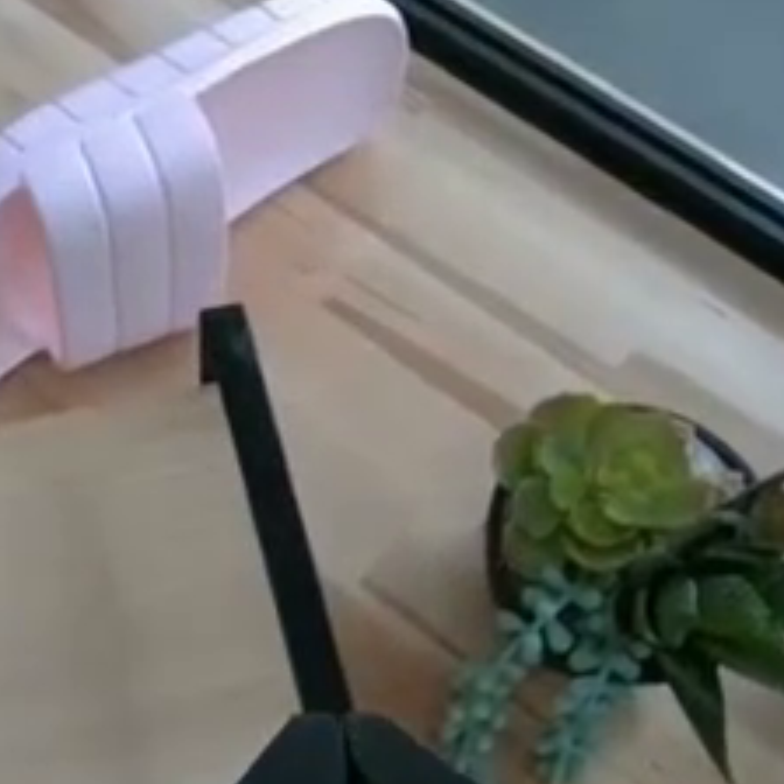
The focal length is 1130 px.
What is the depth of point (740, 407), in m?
0.486
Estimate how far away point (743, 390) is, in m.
0.489
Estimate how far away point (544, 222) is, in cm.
51.5
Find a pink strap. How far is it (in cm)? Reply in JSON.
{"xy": [131, 194], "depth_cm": 40.4}
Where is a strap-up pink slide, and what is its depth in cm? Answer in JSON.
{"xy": [75, 250], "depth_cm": 40.7}
